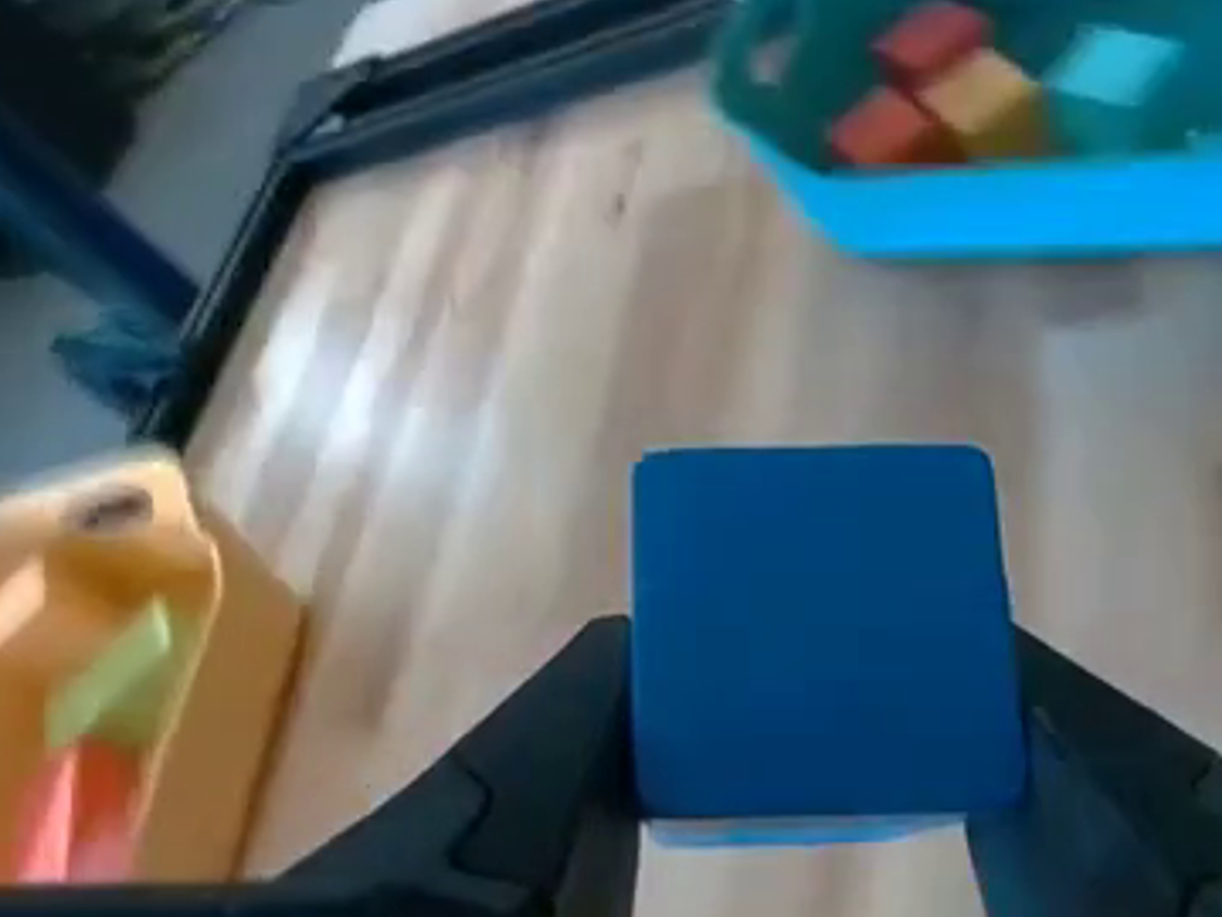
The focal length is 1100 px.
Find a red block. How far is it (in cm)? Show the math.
Pixel: (941, 32)
Endpoints: (884, 68), (976, 10)
Span in the image = sqrt((976 - 884)**2 + (68 - 10)**2) = 109 px
Actual span ~ 3.8 cm
Depth = focal length * actual span / span in the image = 1100 * 3.8 / 109 = 38.3 cm
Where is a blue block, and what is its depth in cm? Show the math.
Pixel: (819, 684)
Endpoints: (634, 636), (1010, 628)
Span in the image = sqrt((1010 - 634)**2 + (636 - 628)**2) = 376 px
Actual span ~ 2.9 cm
Depth = focal length * actual span / span in the image = 1100 * 2.9 / 376 = 8.5 cm
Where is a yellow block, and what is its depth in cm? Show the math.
Pixel: (986, 96)
Endpoints: (963, 144), (1033, 79)
Span in the image = sqrt((1033 - 963)**2 + (144 - 79)**2) = 96 px
Actual span ~ 3.1 cm
Depth = focal length * actual span / span in the image = 1100 * 3.1 / 96 = 35.5 cm
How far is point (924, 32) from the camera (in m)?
0.405
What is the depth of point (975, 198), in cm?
34.0
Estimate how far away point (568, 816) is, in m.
0.067
